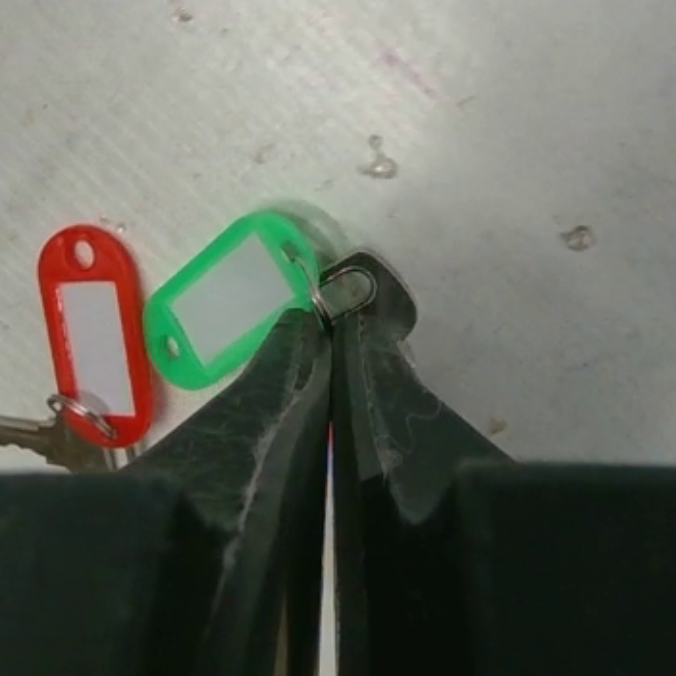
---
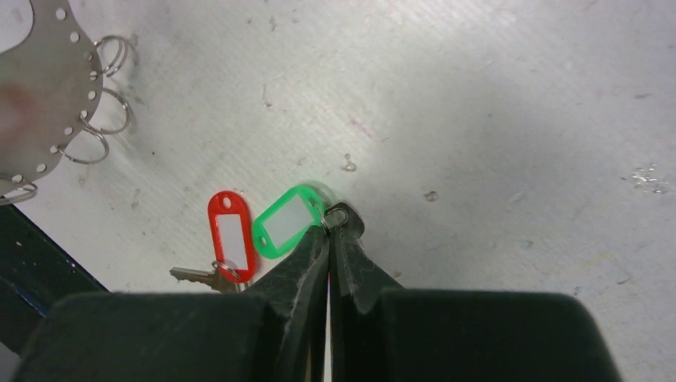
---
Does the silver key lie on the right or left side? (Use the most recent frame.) left
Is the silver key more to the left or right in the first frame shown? left
